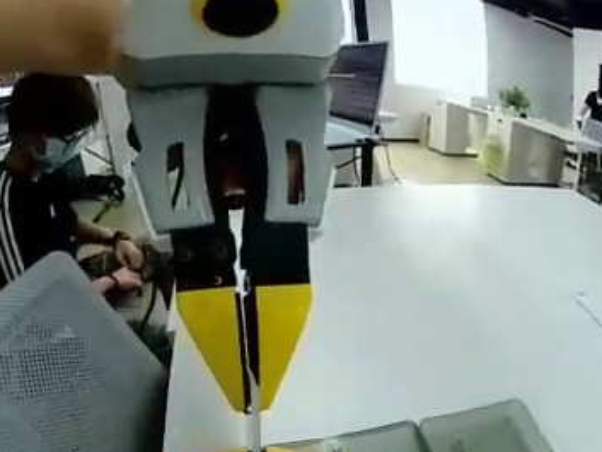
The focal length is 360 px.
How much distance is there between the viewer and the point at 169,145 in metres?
0.127

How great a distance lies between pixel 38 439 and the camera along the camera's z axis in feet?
0.529

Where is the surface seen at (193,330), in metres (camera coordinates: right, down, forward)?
(-0.035, 0.034, 0.112)

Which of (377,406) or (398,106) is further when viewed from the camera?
(398,106)

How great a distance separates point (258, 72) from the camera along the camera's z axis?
12.2 centimetres

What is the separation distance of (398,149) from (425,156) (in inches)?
14.00

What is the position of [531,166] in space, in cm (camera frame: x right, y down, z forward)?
(252.0, -75.2, 333.9)

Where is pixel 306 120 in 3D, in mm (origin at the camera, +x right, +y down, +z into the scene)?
(3, -42, 138)

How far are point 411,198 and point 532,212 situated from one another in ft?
1.062

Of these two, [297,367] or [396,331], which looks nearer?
[297,367]

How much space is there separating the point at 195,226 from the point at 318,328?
29.7 cm

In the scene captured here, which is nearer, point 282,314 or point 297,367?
point 282,314

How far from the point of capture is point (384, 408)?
28.5cm

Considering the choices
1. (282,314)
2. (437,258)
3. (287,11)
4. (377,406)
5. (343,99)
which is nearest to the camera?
(287,11)

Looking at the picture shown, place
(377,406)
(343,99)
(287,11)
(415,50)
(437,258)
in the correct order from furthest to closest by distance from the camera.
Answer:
(415,50)
(343,99)
(437,258)
(377,406)
(287,11)

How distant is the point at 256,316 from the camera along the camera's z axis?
119mm

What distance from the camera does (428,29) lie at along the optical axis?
12.821 ft

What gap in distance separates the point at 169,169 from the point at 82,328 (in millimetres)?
205

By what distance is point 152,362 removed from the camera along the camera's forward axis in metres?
0.318

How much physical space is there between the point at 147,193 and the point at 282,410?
242 mm

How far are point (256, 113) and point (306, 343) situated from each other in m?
0.286

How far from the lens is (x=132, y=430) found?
0.249 m

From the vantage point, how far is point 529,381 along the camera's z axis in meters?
0.302
